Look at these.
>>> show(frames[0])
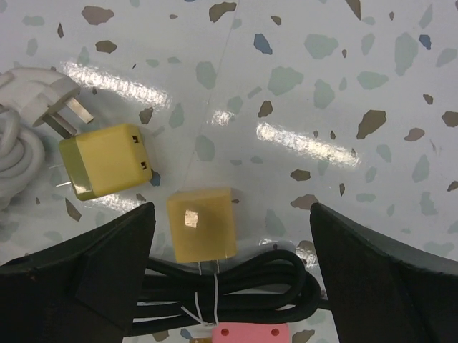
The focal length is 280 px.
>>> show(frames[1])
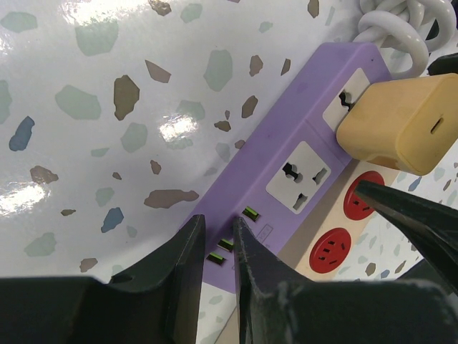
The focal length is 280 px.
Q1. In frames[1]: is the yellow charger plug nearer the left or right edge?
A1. right

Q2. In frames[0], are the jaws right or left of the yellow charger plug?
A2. right

